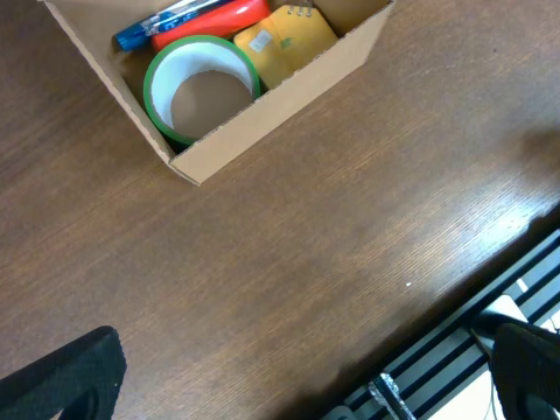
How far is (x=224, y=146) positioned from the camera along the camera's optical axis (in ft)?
0.957

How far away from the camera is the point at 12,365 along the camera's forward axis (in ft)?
1.106

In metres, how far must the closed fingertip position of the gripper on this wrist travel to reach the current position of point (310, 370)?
0.268

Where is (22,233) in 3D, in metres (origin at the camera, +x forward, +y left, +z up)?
(0.344, 0.220, -0.021)

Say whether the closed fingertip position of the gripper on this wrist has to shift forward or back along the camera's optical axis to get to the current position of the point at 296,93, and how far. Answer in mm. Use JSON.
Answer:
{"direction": "forward", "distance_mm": 200}

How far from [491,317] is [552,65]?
0.259 m

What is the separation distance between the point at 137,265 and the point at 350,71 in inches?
10.20

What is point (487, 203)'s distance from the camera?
0.348 meters

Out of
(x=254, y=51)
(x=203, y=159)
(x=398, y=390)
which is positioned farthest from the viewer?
(x=254, y=51)

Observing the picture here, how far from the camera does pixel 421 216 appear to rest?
347mm

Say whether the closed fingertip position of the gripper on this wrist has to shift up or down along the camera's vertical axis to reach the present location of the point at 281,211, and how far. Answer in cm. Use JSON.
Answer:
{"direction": "up", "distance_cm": 3.2}

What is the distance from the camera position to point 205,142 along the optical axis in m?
0.257

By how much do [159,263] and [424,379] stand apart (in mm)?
254

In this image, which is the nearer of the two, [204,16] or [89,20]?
[89,20]

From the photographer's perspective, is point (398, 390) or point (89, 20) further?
point (398, 390)

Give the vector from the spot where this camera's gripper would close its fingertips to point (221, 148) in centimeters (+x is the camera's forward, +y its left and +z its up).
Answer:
(19.8, 5.1, 8.0)

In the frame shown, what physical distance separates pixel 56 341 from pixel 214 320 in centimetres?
13.3

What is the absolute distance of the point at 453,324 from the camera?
324 millimetres

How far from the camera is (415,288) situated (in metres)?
0.343

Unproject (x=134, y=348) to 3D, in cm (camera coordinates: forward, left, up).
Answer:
(33.8, 12.5, -12.0)

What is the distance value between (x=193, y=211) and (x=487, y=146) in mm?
285

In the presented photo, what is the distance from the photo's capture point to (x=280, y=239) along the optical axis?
1.131 feet

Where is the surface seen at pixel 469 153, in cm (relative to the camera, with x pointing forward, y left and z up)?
(35.0, -18.3, 5.5)

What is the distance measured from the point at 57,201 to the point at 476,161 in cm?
38.4

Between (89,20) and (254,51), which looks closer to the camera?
(89,20)

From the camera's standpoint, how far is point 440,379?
1.050 ft

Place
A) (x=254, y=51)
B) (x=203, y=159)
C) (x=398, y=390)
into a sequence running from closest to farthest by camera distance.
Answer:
(x=203, y=159), (x=398, y=390), (x=254, y=51)
